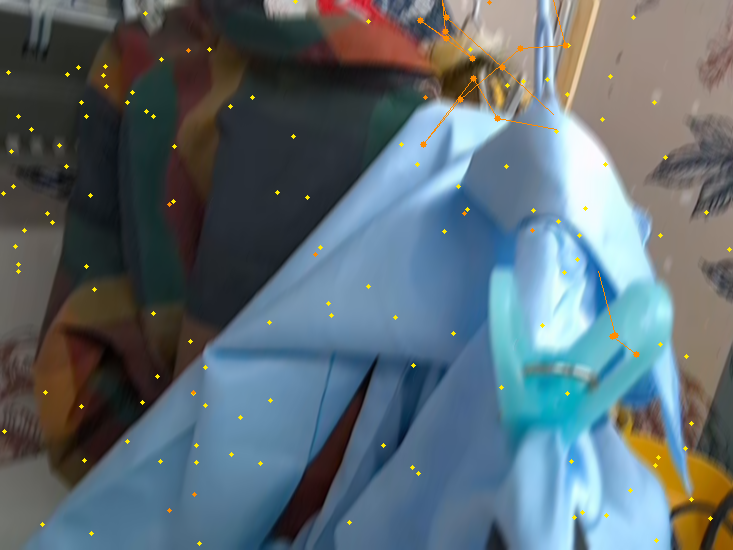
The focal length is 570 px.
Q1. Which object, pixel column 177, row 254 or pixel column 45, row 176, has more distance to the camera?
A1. pixel column 45, row 176

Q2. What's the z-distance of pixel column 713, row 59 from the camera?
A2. 73.2 centimetres

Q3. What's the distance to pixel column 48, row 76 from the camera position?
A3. 57.1 centimetres

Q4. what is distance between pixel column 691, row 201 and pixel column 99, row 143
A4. 75.5 centimetres

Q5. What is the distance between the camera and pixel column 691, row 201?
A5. 78.8 centimetres

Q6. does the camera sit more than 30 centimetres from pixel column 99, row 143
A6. yes

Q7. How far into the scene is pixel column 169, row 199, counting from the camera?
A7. 42.5 centimetres

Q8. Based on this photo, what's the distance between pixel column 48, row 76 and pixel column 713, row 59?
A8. 80.7 centimetres

